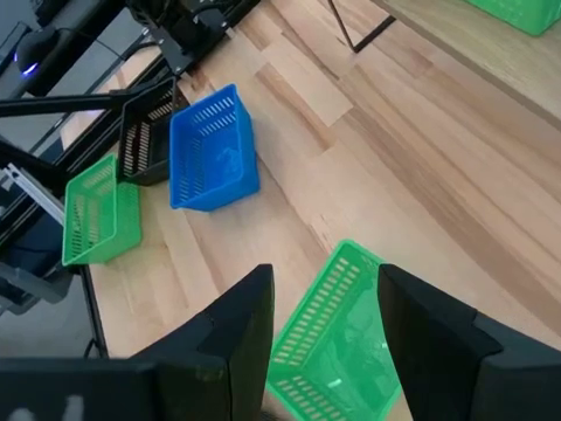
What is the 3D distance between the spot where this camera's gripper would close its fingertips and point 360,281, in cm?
28.9

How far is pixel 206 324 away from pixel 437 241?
1.110ft

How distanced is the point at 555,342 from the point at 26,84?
1.061 m

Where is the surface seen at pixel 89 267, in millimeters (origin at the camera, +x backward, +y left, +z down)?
(-621, 307, 91)

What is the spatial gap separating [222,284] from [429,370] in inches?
16.45

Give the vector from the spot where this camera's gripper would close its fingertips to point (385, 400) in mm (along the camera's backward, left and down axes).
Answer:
(-229, -80, 152)

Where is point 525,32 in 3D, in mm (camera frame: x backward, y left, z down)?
(-235, -156, -113)

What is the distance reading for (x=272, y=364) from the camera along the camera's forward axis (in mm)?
353

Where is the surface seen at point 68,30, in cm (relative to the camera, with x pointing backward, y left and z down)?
(-86.7, 47.4, -40.2)

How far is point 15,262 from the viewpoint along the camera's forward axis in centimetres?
117.5

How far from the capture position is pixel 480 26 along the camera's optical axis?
0.836ft

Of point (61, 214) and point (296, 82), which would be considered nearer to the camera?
point (296, 82)

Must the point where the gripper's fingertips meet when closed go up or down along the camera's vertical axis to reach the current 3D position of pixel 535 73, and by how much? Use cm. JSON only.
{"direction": "up", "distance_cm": 10.3}

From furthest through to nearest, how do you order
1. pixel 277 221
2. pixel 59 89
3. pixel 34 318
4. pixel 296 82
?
pixel 34 318 → pixel 59 89 → pixel 296 82 → pixel 277 221

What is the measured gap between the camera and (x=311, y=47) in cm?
54.5

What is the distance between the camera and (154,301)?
0.524 meters

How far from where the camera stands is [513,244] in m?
0.329

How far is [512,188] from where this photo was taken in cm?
34.6

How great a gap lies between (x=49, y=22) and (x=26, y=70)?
0.135m

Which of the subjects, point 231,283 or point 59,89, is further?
point 59,89

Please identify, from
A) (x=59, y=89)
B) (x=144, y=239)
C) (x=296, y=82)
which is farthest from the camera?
(x=59, y=89)

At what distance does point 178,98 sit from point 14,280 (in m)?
0.951

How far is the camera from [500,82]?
23.7 cm

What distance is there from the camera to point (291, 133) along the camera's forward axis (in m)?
0.506

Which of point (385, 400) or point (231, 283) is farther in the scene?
point (231, 283)

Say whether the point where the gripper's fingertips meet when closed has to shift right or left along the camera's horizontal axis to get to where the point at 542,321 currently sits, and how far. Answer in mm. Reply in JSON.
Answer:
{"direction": "right", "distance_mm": 200}

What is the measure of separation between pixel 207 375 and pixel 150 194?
596 millimetres
